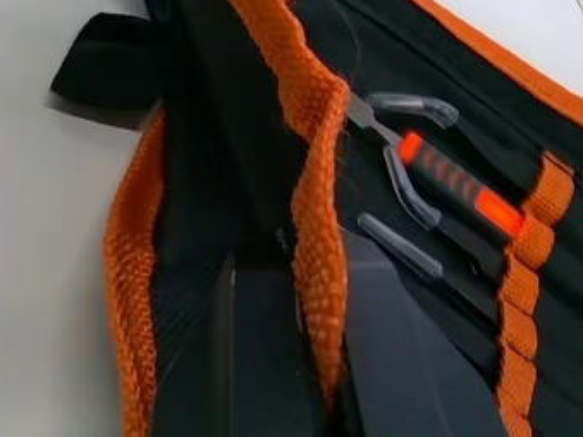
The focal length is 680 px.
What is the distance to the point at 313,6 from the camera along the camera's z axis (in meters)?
0.20

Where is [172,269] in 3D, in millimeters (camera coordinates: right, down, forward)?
(-21, 9, 118)

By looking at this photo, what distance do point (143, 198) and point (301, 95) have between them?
0.04 m

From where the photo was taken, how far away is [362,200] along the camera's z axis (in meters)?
0.17

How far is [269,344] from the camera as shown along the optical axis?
65mm

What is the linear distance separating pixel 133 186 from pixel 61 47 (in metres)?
0.04

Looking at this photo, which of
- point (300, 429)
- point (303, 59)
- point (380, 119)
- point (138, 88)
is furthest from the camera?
point (380, 119)

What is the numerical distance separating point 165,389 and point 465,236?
124mm

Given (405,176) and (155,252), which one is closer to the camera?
(155,252)

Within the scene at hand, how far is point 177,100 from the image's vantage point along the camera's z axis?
140 millimetres

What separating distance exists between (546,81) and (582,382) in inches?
4.01

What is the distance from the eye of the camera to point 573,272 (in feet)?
0.63

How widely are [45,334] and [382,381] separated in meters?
0.07

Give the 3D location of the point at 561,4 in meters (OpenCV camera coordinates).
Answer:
(0.125, -0.100, 0.326)

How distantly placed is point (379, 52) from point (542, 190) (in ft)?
0.20

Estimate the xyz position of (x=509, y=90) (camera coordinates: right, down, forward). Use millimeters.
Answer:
(66, -39, 212)

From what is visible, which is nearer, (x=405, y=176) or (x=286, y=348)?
(x=286, y=348)

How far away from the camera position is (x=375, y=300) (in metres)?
0.07

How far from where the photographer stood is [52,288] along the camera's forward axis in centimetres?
11.2

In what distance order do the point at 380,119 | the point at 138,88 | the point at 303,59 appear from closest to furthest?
the point at 303,59 → the point at 138,88 → the point at 380,119

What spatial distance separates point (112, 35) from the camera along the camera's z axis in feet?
0.47

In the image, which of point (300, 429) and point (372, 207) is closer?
point (300, 429)

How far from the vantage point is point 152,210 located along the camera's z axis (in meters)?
0.13
